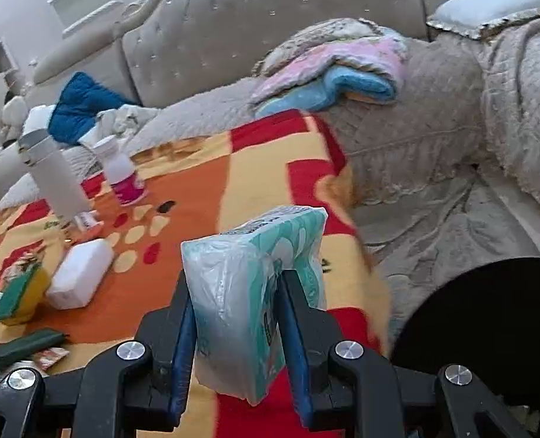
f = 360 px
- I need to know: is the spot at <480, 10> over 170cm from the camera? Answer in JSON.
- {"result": false}
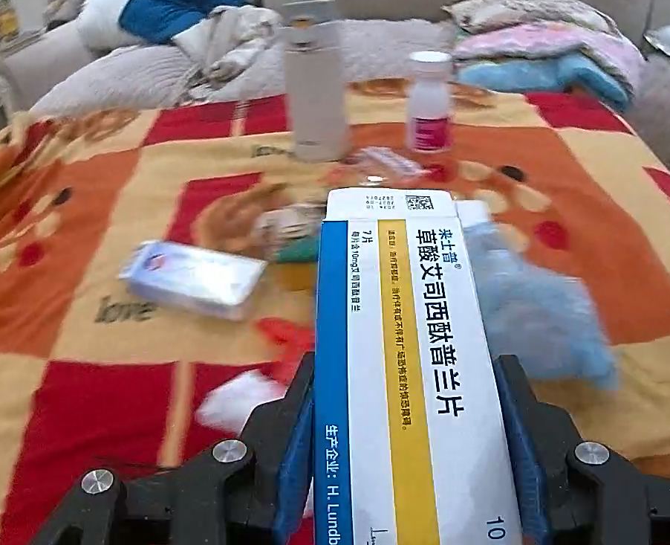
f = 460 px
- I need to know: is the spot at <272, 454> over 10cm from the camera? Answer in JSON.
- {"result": false}
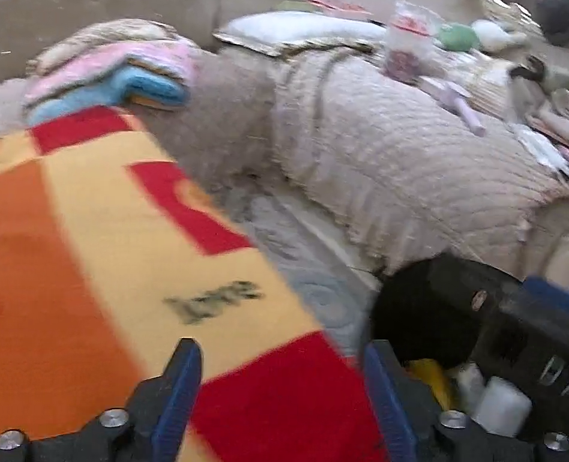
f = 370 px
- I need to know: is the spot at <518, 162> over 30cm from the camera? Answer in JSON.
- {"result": true}
